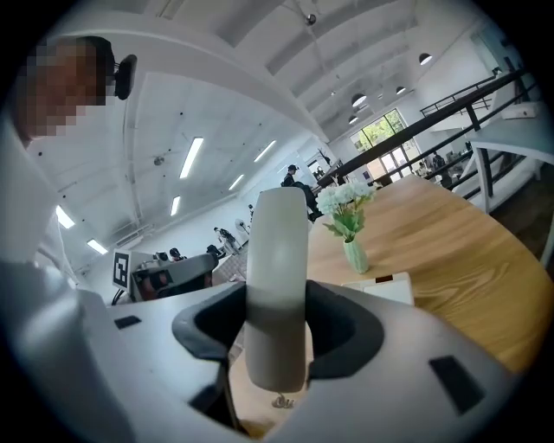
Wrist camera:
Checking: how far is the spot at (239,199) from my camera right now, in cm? 676.5 cm
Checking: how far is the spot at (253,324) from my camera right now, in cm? 8.0 cm
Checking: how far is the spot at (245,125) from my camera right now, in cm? 372.0 cm
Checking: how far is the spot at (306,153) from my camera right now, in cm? 528.0 cm
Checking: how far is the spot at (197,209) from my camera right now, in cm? 533.2 cm
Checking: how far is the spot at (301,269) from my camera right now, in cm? 9.0 cm
